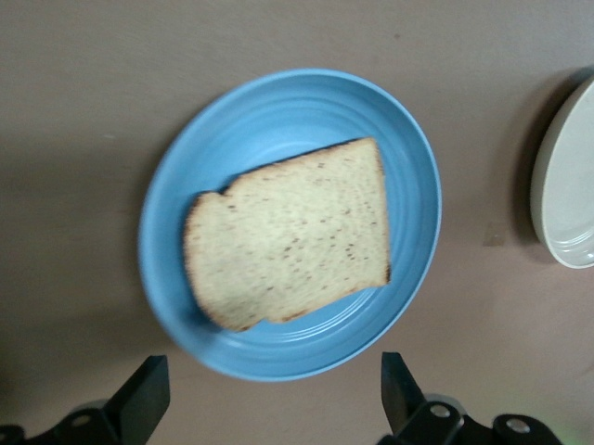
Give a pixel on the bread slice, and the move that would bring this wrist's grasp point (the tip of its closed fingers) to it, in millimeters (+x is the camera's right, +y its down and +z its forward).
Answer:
[290, 235], offset (4, -57, 61)

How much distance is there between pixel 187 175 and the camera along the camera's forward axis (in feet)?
0.633

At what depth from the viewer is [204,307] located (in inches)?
8.40

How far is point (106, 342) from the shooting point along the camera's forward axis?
21.3 cm

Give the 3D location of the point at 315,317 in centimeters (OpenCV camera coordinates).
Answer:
(1.1, 6.6, 26.2)

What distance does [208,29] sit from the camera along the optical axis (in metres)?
0.190

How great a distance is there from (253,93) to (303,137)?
4.7 cm

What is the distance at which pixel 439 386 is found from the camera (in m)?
0.362

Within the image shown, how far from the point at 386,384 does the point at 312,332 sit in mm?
125

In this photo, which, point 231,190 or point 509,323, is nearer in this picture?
point 231,190

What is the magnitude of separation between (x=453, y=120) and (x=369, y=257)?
12.6cm

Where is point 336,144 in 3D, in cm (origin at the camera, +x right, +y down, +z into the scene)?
(2.4, -5.3, 23.2)

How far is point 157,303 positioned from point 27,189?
85 mm

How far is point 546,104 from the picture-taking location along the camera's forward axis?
0.312 metres

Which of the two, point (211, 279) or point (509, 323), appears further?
point (509, 323)

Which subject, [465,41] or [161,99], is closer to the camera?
[161,99]

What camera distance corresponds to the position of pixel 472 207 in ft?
1.016

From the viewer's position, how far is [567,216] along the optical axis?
0.364 m
